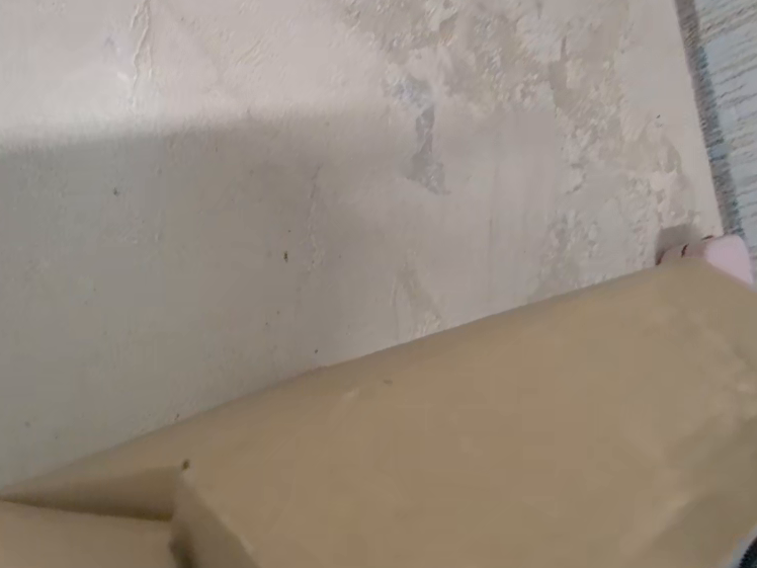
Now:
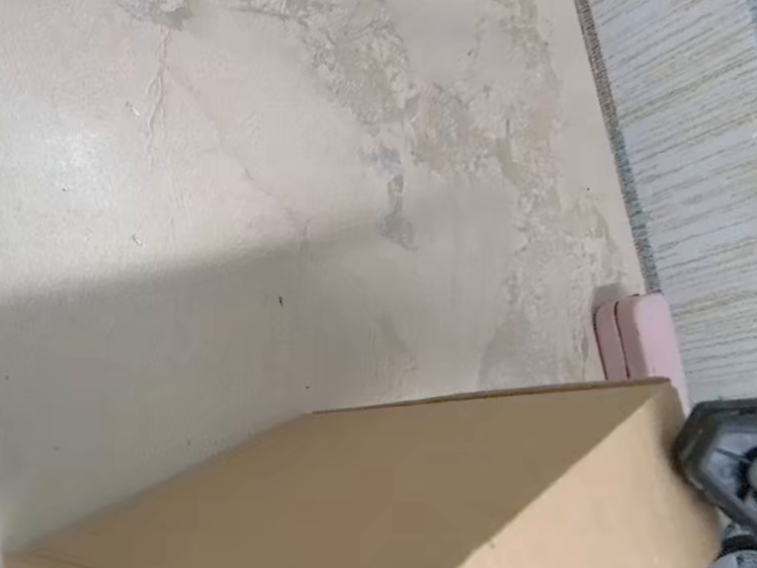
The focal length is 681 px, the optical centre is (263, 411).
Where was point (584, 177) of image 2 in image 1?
[653, 103]
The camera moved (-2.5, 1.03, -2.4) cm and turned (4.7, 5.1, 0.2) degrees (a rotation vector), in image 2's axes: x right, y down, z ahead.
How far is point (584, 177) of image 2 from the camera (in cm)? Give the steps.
Match in image 1: (653, 103)
Lens distortion: small, but non-square pixels can throw off triangulation
Depth by eye ≈ 53.6 cm
